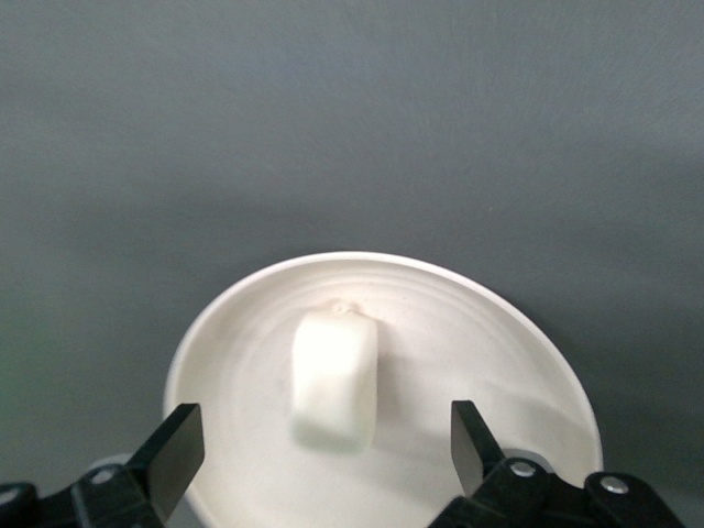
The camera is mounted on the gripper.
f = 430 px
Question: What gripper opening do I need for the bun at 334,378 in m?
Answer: 0.039 meters

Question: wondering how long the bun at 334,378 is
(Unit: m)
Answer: 0.065 meters

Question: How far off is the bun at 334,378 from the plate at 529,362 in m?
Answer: 0.085 meters

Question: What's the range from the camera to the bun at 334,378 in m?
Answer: 0.187 meters

